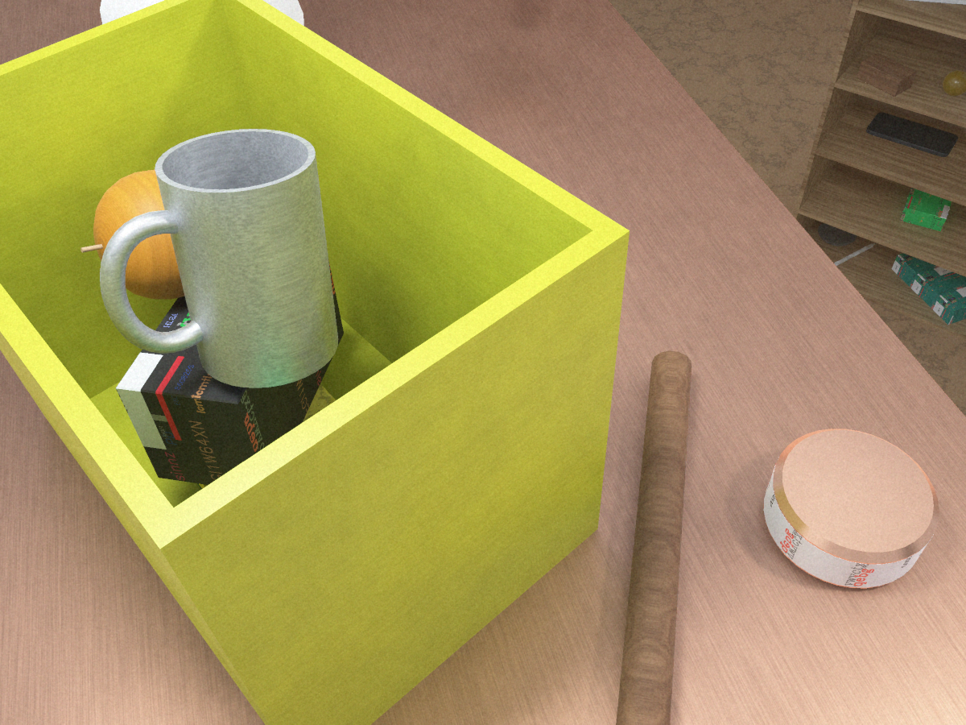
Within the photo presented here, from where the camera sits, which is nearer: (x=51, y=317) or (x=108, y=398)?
(x=51, y=317)

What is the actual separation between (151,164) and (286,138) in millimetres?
143

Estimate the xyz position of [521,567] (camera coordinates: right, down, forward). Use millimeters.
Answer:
(20, 105, 460)

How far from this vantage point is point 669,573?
0.461m

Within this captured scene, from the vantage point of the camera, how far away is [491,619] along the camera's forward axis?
18.60 inches

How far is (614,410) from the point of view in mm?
562

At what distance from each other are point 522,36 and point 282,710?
688 millimetres

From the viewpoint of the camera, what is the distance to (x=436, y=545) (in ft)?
1.244

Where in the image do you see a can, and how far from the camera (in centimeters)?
[850, 507], 46.9 centimeters

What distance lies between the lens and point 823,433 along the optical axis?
1.642ft

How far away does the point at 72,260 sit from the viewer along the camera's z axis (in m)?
0.518

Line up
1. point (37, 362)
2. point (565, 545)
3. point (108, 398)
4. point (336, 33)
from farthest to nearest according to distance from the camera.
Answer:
point (336, 33) > point (108, 398) > point (565, 545) > point (37, 362)

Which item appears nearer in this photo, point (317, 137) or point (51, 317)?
point (317, 137)

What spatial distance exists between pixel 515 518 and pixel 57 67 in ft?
1.055

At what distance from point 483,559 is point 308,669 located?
97 millimetres

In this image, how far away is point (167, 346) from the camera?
0.408 metres

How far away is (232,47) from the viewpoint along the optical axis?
0.511m

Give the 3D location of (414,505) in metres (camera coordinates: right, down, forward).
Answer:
(-0.027, 0.055, 0.346)
